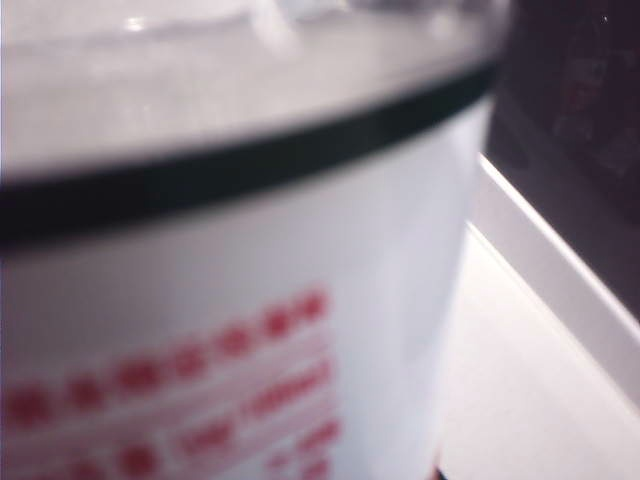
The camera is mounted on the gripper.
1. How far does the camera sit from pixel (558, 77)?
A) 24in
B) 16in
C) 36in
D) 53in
B
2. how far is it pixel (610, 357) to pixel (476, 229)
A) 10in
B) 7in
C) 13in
B
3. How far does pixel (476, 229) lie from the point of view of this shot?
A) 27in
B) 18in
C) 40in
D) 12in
B
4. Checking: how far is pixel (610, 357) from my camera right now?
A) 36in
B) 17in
B
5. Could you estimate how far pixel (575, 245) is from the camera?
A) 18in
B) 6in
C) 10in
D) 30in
A
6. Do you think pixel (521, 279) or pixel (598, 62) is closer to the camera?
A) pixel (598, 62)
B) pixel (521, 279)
A
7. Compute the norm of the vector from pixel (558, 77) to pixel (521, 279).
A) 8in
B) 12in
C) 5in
A
